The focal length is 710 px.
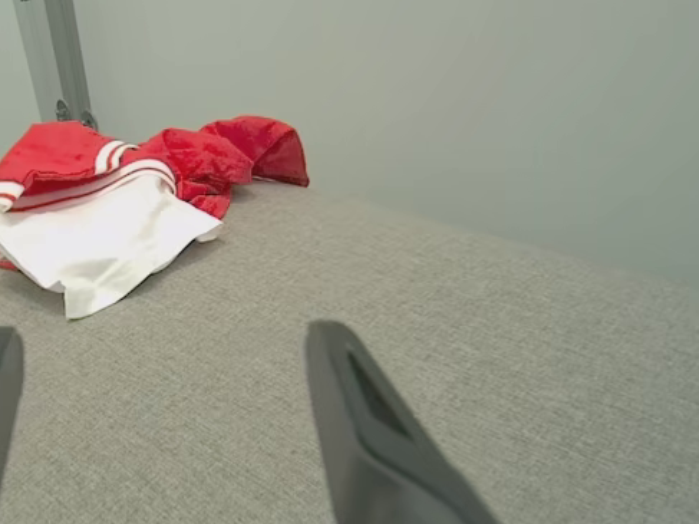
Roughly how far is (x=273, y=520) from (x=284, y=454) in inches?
1.25

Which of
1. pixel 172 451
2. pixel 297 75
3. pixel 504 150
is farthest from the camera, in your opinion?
pixel 297 75

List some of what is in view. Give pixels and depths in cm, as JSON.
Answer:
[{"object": "garment", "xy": [109, 198], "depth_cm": 42.1}]

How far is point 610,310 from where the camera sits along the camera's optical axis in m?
0.391

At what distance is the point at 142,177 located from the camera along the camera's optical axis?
0.437 metres

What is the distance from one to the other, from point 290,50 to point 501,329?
1.876ft

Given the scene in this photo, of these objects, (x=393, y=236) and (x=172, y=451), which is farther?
(x=393, y=236)

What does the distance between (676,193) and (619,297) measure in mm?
329

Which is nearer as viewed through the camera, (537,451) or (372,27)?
(537,451)

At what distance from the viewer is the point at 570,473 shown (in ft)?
0.940

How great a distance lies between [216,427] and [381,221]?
228 millimetres

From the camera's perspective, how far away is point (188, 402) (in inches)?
12.20

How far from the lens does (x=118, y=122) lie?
1075 mm

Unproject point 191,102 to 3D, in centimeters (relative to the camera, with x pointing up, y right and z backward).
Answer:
(22.1, -21.3, -97.3)

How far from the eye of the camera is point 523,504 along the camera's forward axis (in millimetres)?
271

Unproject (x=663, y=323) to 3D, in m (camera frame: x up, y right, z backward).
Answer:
(-0.030, 0.142, -0.385)

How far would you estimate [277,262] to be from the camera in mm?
421

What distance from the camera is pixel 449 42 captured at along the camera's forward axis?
0.745m
